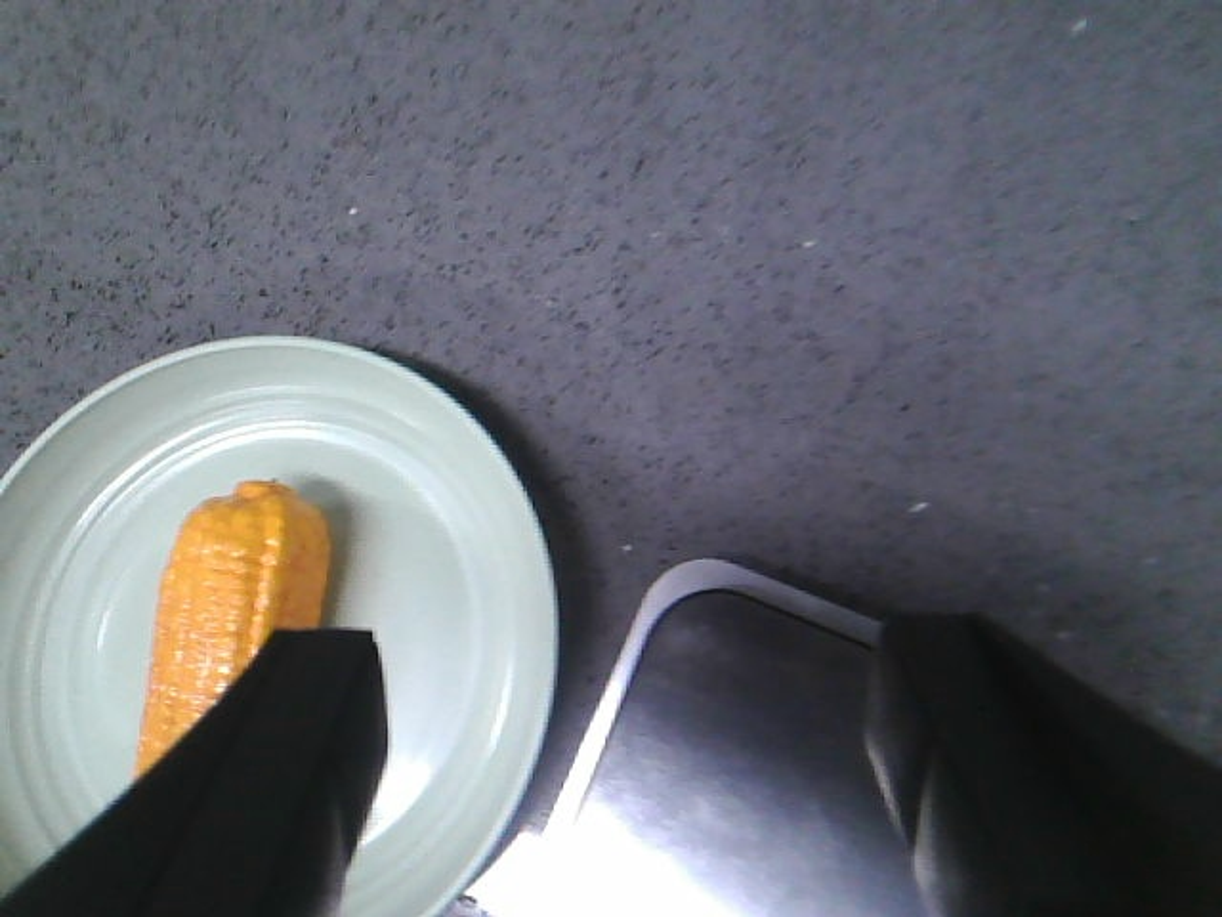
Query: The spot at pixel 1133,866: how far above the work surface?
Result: 8.8 inches
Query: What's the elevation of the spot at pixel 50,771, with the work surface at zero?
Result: 0.0 inches
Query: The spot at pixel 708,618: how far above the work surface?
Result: 1.5 inches
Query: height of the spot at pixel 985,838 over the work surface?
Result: 8.5 inches
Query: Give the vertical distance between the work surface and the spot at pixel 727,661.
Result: 1.5 inches
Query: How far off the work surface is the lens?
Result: 11.9 inches
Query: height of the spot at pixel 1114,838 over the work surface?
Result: 8.7 inches
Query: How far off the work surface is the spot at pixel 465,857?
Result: 1.0 inches
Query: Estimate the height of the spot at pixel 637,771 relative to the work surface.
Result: 1.4 inches
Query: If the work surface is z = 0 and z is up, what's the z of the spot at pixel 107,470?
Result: 0.0 inches
